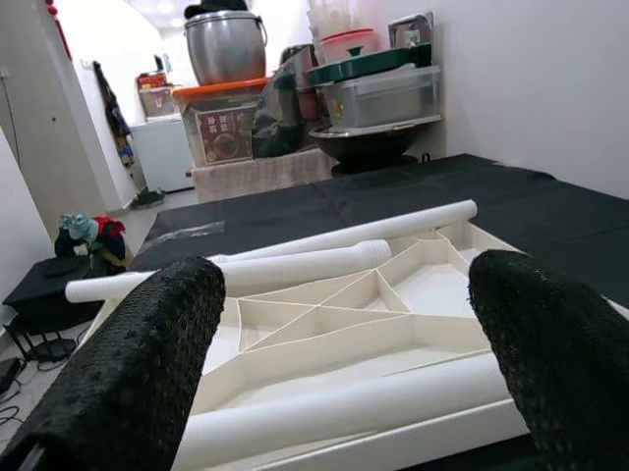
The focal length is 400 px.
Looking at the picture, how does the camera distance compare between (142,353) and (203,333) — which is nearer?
(142,353)

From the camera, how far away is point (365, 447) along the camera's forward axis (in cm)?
23.4

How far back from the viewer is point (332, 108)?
121.1 centimetres

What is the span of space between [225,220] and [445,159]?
0.562 metres

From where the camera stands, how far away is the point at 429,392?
251mm

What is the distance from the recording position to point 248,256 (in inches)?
19.55

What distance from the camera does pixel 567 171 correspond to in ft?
2.424

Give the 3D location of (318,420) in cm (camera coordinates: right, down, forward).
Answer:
(0.0, 11.0, 24.3)

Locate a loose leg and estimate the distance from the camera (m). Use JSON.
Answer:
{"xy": [334, 413], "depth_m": 0.246}

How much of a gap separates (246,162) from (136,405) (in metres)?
1.346

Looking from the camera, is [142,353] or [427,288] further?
[427,288]

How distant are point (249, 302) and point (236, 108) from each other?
1.041 metres

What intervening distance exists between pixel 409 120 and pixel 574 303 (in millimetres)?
1103

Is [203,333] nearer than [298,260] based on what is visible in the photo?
Yes

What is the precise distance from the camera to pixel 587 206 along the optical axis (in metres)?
0.628

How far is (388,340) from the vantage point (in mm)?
351

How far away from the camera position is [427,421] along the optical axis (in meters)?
0.241

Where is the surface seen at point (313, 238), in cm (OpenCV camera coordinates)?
(-0.8, 0.3, 50.9)
